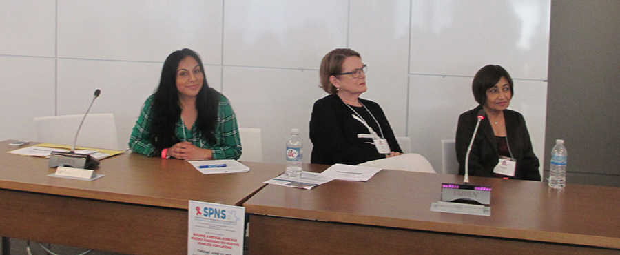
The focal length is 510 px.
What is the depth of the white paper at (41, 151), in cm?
253.3
